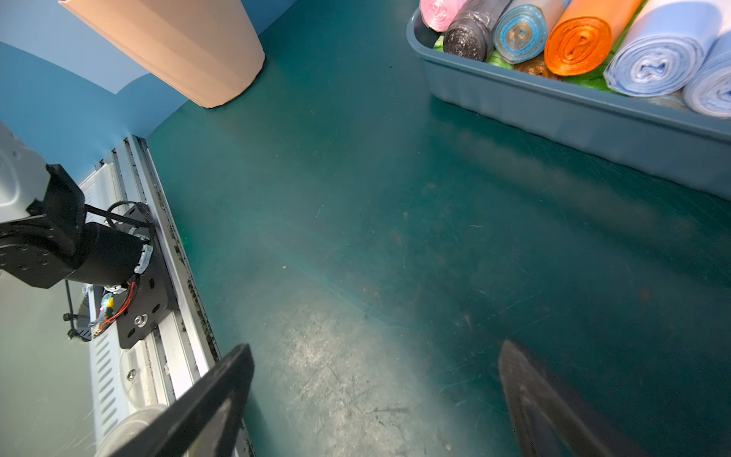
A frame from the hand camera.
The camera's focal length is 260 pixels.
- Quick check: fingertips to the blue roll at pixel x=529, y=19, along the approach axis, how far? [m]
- 0.191 m.
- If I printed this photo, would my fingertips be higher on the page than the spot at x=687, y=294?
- No.
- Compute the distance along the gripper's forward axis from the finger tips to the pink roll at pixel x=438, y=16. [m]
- 0.251 m.
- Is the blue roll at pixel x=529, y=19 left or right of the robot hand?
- Right.
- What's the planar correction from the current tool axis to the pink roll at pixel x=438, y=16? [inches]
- Right by 2.6 in, up by 5.6 in.
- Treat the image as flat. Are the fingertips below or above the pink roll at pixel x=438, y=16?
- Below.
